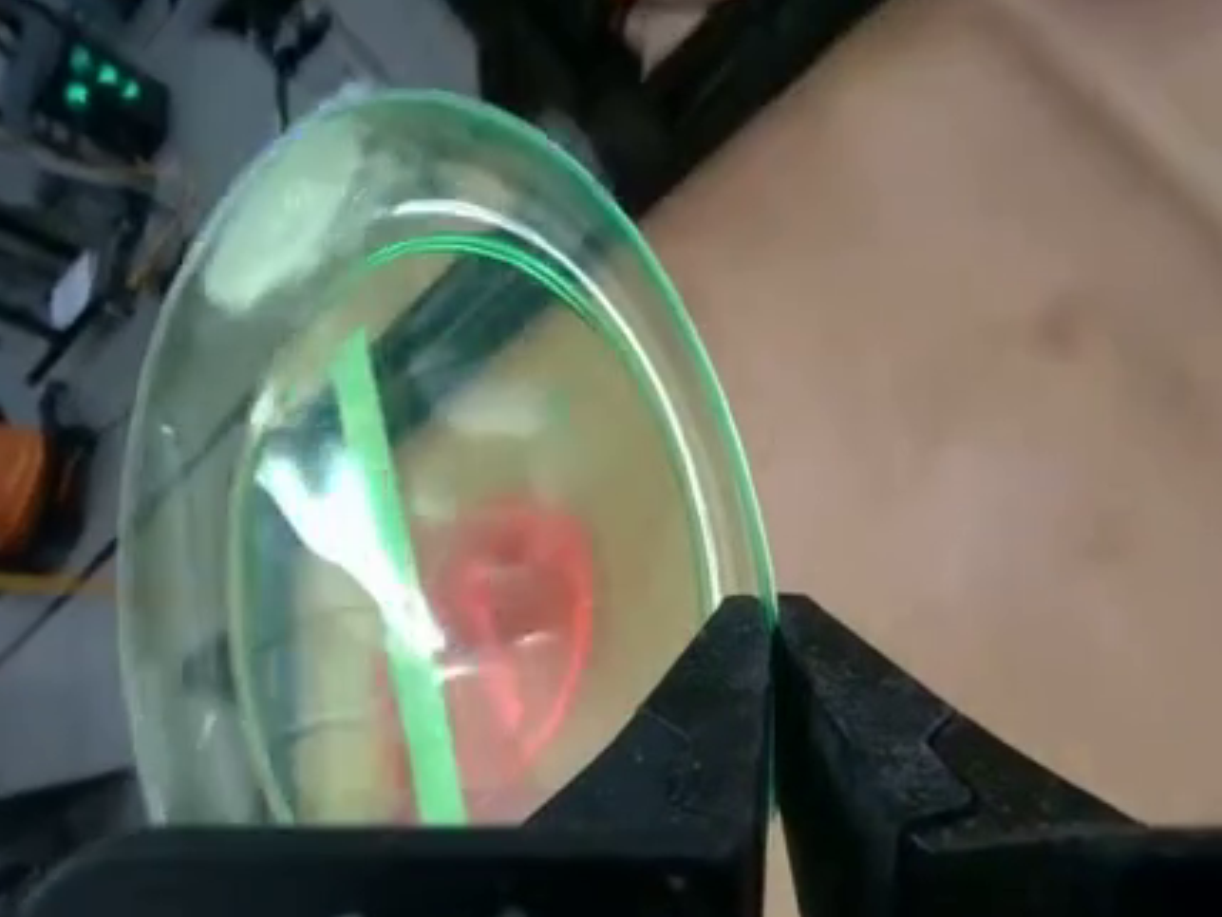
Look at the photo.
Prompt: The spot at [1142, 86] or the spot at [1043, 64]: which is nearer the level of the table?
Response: spot at [1043, 64]

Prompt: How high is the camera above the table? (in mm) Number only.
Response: 306

